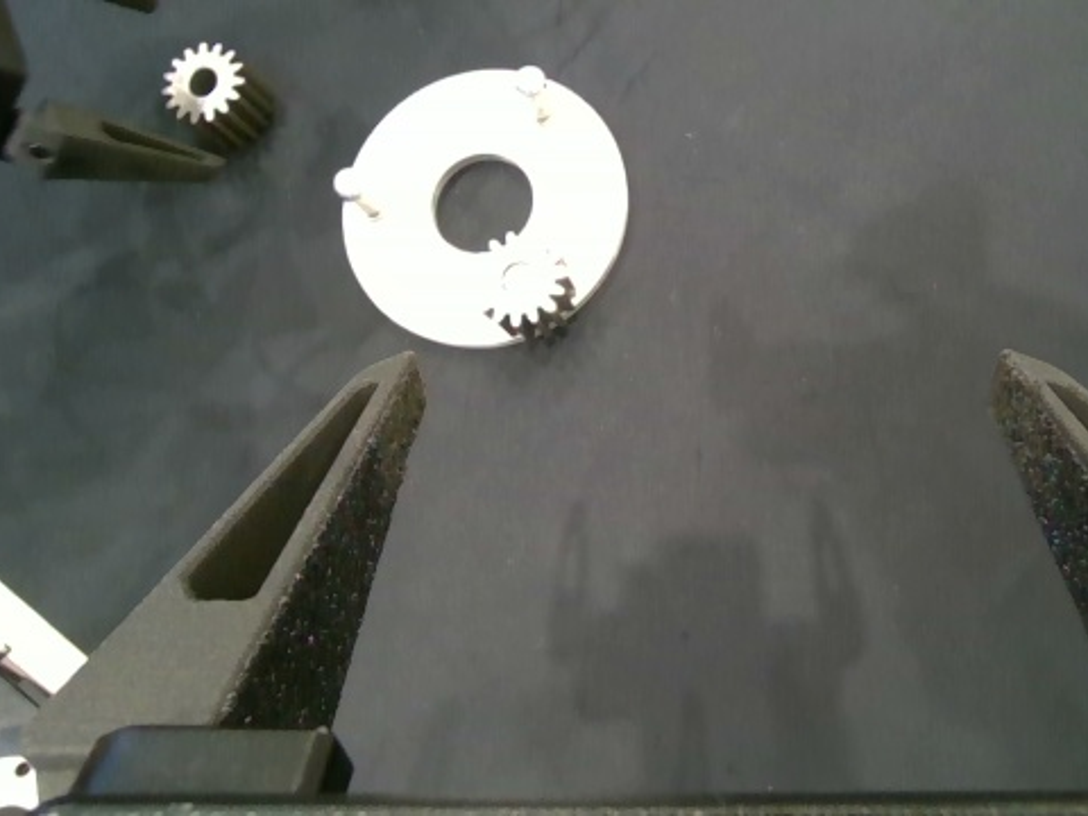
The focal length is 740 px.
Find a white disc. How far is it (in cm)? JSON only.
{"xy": [470, 121], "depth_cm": 35.3}
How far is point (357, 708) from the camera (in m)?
0.325
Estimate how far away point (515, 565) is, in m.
0.327
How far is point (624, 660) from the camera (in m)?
0.316
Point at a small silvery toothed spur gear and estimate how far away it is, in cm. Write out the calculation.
Location: (216, 94)
Edges: (191, 122), (248, 69)
Span in the image = √((248 − 191)² + (122 − 69)²) = 78 px
True span ≈ 3.8 cm
Depth = focal length × true span / span in the image = 740 × 3.8 / 78 = 36.1 cm
